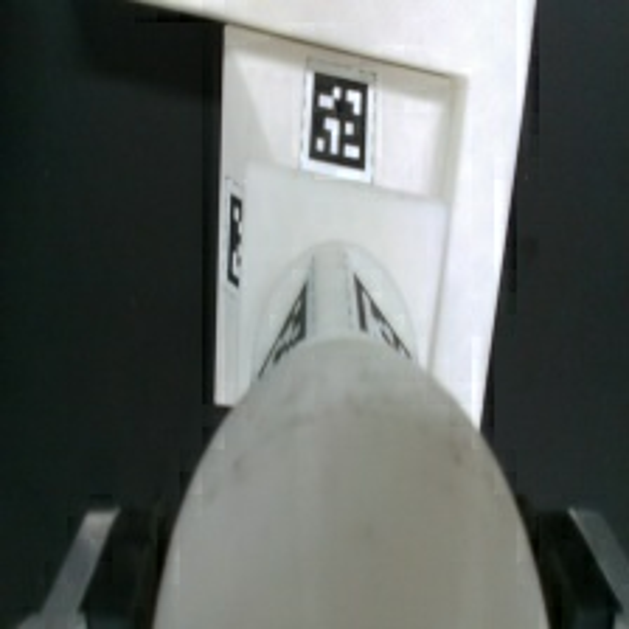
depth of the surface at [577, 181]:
18.6 centimetres
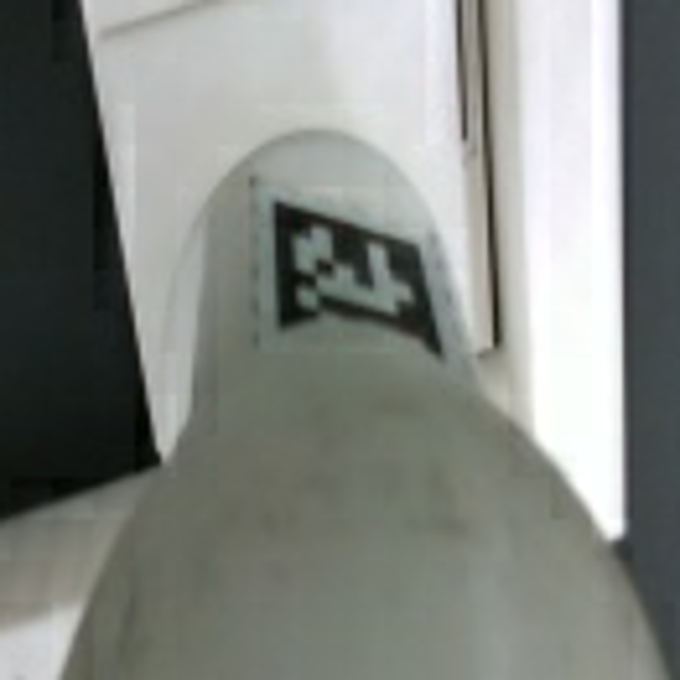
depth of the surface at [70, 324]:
20.0 centimetres
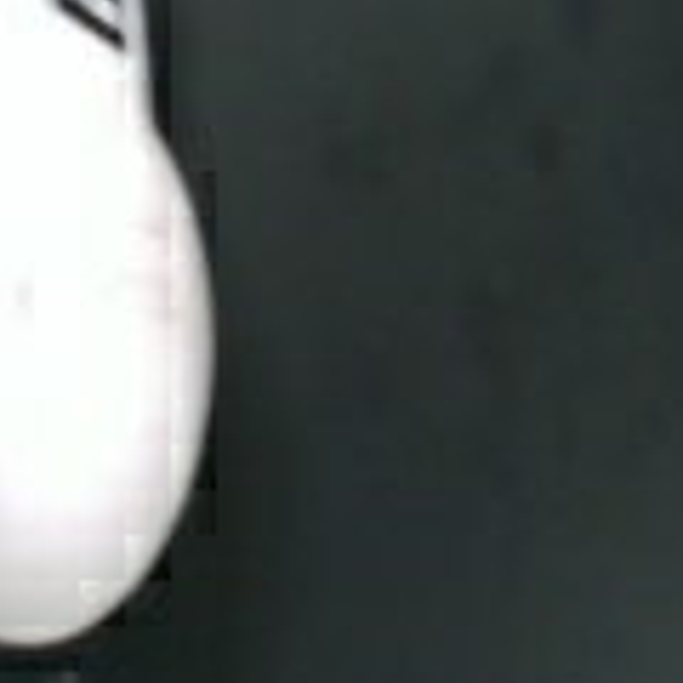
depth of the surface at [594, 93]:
22.6 centimetres
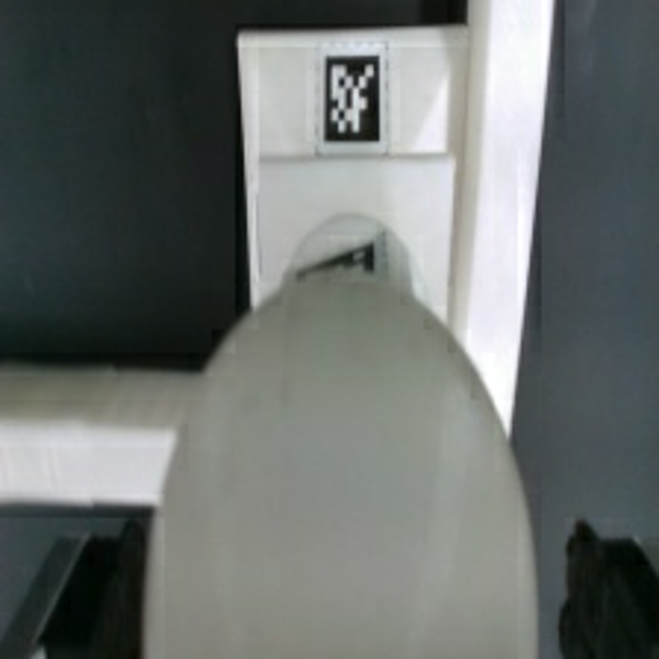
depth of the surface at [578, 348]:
20.8 centimetres
